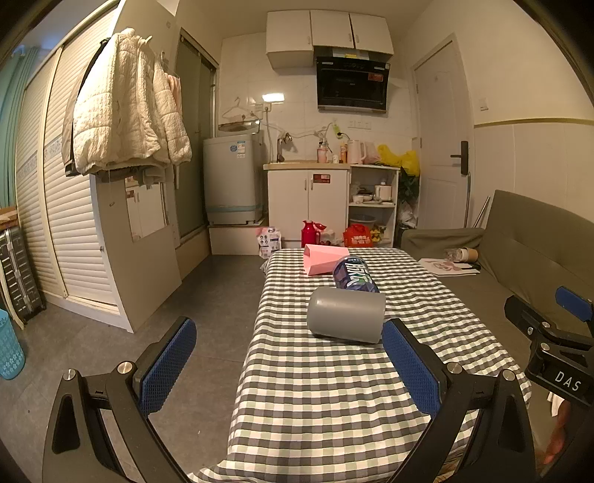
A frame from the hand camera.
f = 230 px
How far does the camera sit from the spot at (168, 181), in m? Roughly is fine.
1.3 m, roughly.
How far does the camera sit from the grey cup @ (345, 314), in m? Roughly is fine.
0.3 m, roughly.
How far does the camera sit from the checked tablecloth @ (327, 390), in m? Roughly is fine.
0.2 m, roughly.
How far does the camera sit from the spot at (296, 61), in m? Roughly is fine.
1.7 m, roughly.
